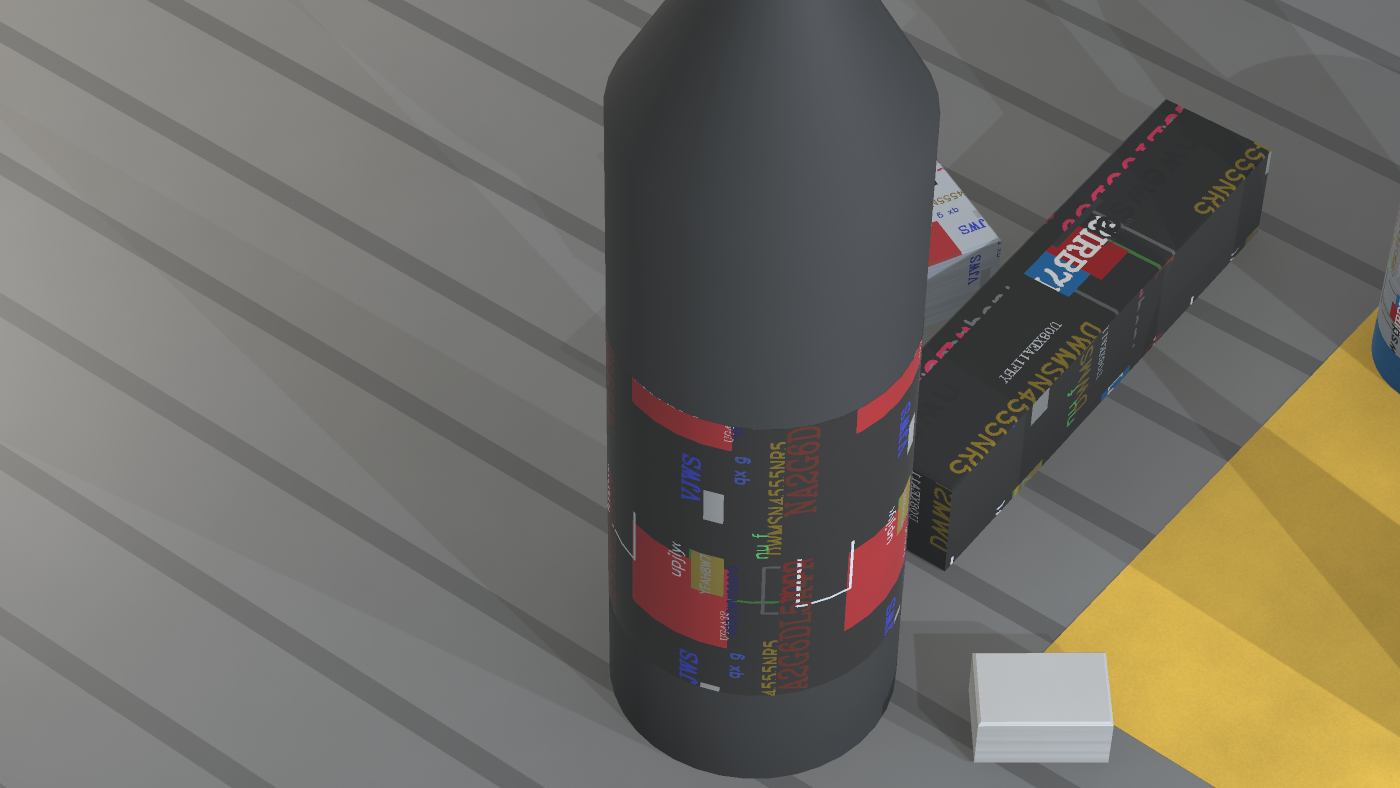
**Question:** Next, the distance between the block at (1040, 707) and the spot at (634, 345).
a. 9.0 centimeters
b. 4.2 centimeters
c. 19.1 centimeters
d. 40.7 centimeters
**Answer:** c

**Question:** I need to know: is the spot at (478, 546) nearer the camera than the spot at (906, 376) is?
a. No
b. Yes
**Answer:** a

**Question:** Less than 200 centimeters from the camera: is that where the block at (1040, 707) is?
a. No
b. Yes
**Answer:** b

